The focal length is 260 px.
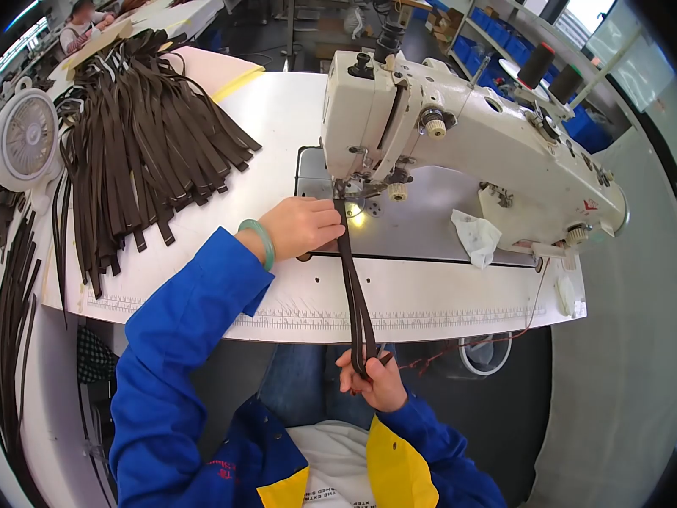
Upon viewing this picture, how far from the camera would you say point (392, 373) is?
29.5cm

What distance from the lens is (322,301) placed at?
1.066ft

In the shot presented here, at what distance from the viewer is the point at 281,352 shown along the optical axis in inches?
19.62

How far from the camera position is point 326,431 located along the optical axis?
1.174ft

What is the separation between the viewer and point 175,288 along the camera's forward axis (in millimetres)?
243

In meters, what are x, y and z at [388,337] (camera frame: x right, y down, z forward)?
(0.066, 0.109, 0.325)

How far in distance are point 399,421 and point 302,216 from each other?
29.9cm

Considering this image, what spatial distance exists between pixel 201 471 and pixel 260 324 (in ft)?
0.64

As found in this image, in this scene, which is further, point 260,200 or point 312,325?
point 260,200

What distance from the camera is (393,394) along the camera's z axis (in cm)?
28.5

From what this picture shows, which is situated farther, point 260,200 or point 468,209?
point 468,209

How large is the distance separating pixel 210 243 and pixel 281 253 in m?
0.09

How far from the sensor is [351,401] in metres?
0.45

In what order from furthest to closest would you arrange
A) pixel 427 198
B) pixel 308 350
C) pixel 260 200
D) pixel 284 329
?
pixel 308 350, pixel 427 198, pixel 260 200, pixel 284 329

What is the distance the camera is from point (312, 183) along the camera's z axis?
377 mm

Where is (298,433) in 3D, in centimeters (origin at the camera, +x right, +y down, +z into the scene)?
(-6.5, 29.8, 35.2)

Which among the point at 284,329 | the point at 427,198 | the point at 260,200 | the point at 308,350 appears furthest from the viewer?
the point at 308,350

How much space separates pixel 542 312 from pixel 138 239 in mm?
706

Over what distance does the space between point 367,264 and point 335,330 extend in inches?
3.86

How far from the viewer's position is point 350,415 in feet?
1.44

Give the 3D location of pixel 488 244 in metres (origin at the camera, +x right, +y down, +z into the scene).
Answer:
(0.254, -0.018, 0.386)

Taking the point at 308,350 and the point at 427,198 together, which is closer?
the point at 427,198

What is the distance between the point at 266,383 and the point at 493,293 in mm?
455
